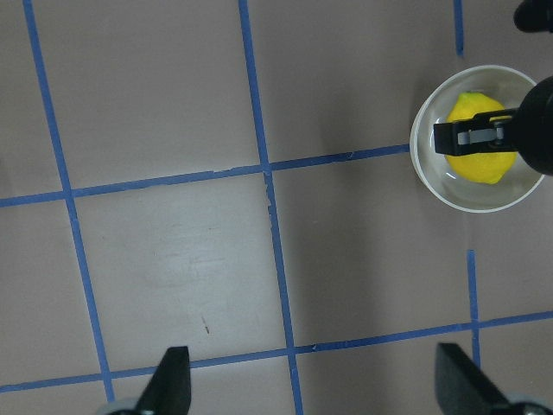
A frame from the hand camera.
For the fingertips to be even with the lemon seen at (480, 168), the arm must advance 10.7 in.
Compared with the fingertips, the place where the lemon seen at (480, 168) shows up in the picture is higher.
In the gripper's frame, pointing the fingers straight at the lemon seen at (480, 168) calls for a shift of 7.8 in right and 2.8 in up.
